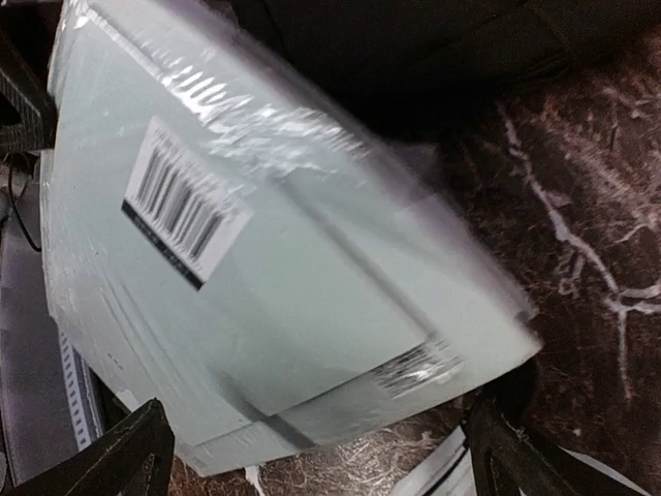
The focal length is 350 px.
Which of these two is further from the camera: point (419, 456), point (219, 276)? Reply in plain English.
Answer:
Looking at point (419, 456) and point (219, 276), the one further back is point (419, 456).
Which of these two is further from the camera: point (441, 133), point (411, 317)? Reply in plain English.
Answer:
Looking at point (441, 133) and point (411, 317), the one further back is point (441, 133).
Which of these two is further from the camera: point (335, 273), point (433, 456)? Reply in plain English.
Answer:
Looking at point (335, 273) and point (433, 456), the one further back is point (433, 456).
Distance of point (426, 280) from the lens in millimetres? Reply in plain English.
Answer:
The camera is separated from point (426, 280) by 62 mm.
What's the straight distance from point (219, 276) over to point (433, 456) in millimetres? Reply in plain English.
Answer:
Going straight from point (219, 276) to point (433, 456) covers 116 mm.
